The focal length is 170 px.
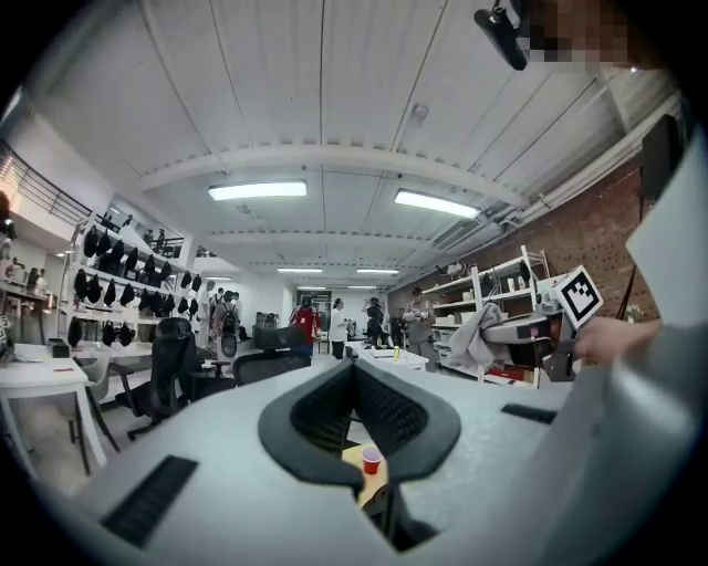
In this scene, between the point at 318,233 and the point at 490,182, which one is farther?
the point at 318,233

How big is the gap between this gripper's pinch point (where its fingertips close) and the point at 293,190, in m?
1.898

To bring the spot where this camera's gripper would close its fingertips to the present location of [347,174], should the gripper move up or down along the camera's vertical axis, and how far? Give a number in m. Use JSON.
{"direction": "up", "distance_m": 1.315}

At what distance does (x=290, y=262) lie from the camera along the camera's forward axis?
4613 mm

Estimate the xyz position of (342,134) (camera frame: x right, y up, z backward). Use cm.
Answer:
(-8.3, 138.5, -132.3)

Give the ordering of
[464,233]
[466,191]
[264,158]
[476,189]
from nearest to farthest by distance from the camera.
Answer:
[264,158], [476,189], [466,191], [464,233]

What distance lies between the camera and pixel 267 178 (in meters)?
1.816

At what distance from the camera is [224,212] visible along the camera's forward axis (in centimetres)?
235.8

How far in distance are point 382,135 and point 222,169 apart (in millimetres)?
1700

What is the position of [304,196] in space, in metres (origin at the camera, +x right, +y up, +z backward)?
(-0.664, 1.168, -2.221)

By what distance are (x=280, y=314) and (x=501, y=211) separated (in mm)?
5580

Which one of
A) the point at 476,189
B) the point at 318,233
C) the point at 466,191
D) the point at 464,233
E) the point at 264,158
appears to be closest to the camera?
the point at 264,158

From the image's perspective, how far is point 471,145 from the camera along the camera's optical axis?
1.271m

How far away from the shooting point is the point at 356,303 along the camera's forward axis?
16.589 feet

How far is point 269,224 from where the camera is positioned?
9.527ft

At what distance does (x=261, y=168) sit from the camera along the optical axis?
1642mm

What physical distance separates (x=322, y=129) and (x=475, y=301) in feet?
10.697

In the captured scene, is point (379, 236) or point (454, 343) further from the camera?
point (379, 236)

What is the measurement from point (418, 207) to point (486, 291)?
187.3 cm

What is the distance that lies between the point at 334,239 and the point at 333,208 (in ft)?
2.911

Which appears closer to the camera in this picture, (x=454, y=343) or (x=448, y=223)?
(x=454, y=343)

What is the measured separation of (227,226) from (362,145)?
2892 millimetres

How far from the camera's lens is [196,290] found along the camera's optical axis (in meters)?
2.176

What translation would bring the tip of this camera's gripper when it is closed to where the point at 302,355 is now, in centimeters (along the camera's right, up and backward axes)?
(-33.4, -47.5, -93.3)

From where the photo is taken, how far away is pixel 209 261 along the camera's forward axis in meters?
4.271

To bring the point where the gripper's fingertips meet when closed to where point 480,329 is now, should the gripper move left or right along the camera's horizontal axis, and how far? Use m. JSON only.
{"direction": "right", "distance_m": 0.198}

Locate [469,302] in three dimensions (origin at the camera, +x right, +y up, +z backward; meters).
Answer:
(2.135, -0.454, -2.625)
